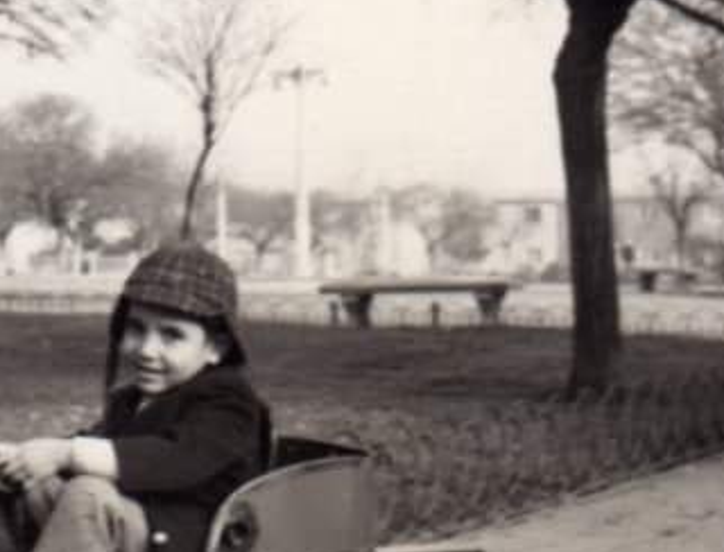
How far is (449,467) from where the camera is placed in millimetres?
8459

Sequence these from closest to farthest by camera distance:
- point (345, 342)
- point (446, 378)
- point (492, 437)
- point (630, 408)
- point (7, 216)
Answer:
point (492, 437)
point (630, 408)
point (446, 378)
point (345, 342)
point (7, 216)

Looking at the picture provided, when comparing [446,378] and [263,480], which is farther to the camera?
[446,378]

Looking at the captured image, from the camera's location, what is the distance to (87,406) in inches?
480

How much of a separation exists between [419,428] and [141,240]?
226ft

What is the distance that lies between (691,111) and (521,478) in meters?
39.3

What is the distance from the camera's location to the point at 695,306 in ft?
127

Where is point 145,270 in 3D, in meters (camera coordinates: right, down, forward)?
(-0.53, -0.01, 3.87)

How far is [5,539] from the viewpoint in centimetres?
363

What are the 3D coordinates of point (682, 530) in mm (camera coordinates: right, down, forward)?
(1514, 1206, 7597)

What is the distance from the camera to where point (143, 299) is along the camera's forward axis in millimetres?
3850

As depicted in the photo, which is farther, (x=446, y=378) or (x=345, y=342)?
(x=345, y=342)

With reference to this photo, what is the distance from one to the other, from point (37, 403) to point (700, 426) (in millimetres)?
5110

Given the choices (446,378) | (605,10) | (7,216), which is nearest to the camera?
(605,10)

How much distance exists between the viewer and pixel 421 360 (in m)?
18.1

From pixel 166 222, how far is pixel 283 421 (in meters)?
65.9

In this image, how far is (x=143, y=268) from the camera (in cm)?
391

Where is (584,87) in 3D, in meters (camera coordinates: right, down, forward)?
(1.83, -1.55, 13.31)

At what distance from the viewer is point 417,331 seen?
2399 centimetres

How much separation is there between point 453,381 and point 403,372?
1179mm

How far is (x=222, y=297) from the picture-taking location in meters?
3.91

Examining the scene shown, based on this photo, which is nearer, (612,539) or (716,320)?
(612,539)

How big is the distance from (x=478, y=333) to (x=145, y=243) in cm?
5718
